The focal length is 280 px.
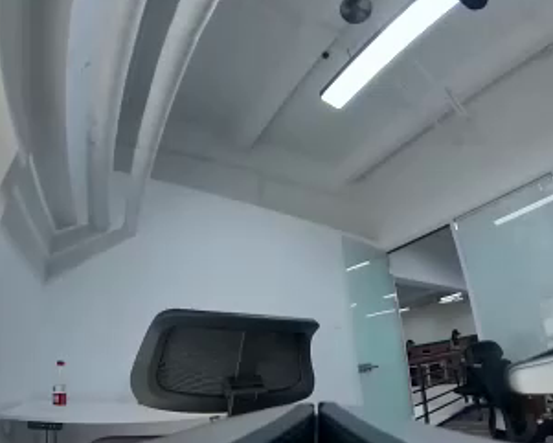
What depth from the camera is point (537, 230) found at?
1882mm

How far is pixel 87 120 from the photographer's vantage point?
1.072m

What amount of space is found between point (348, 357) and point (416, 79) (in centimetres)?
280.1

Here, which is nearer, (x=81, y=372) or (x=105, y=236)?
(x=81, y=372)

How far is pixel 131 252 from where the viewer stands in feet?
6.134

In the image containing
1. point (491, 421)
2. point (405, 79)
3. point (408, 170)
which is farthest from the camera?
point (408, 170)

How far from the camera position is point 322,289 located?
8.457ft

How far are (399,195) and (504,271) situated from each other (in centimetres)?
157.6

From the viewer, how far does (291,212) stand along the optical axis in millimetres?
3044

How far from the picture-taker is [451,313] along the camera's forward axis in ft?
11.788

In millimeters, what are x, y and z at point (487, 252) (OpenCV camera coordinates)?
(2064, 242, 2252)

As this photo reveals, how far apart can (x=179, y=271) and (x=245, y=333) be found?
171.9 cm

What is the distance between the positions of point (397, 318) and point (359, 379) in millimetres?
1016

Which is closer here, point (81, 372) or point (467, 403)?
point (81, 372)

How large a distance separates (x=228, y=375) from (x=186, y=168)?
2.432 meters

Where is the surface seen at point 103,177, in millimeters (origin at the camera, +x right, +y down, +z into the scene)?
(-906, -253, 1378)

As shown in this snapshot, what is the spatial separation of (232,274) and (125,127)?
5.473 ft

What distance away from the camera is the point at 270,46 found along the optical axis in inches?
83.66

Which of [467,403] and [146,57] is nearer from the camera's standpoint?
[146,57]

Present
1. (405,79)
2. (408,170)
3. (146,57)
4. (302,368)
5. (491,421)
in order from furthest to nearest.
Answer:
(408,170) > (405,79) > (146,57) > (491,421) > (302,368)

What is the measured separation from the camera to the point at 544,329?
162.1cm

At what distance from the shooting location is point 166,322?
15.22 inches

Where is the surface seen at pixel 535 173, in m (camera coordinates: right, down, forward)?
(2.365, -0.553, 1.960)
